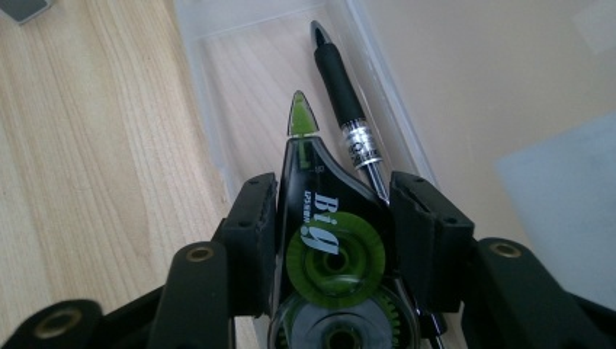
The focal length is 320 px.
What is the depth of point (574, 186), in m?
0.136
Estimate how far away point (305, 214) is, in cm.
9.2
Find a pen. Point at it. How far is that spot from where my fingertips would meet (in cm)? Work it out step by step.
Where the fingertips would meet: at (332, 192), depth: about 11.2 cm
Pen: at (365, 154), depth: about 12.2 cm
Forward = object depth - fingertip depth = 12.2 - 11.2 = 1.0 cm
Right of the fingertips: about 1.3 cm
Down from the fingertips: about -1.4 cm
Straight-line distance = sqrt(forward^2 + right^2 + down^2) = sqrt(1.0^2 + 1.3^2 + (-1.4)^2) = 2.2 cm
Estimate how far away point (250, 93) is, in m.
0.147
